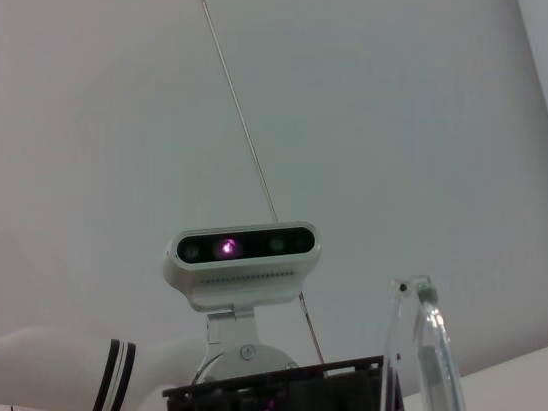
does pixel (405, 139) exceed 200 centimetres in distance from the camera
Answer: no
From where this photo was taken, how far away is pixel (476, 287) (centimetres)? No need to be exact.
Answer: 80 centimetres
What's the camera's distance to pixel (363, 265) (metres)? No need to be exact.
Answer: 0.78 metres
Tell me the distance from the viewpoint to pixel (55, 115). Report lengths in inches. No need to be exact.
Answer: 28 inches
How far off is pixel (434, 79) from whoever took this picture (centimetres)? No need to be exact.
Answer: 76 centimetres
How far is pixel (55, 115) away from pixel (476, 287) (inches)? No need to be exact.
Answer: 22 inches
